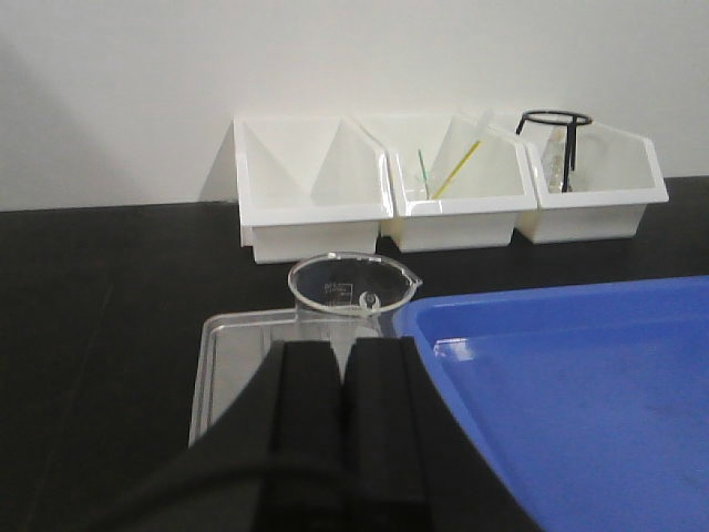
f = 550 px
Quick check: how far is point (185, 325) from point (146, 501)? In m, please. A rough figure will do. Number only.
0.41
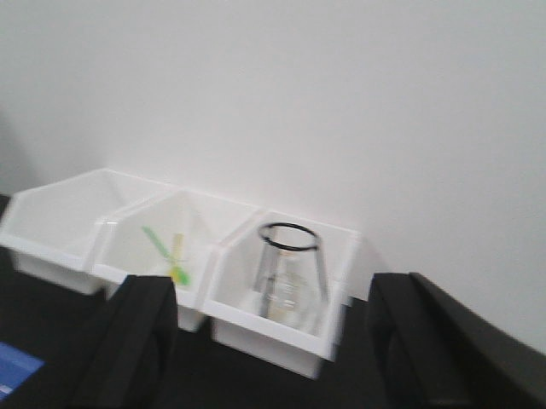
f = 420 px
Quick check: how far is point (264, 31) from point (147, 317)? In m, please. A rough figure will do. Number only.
0.60
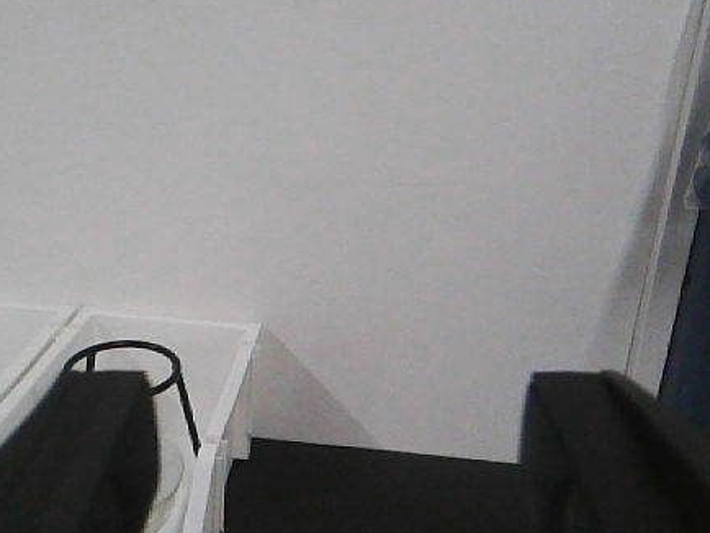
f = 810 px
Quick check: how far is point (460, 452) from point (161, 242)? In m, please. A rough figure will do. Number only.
0.32
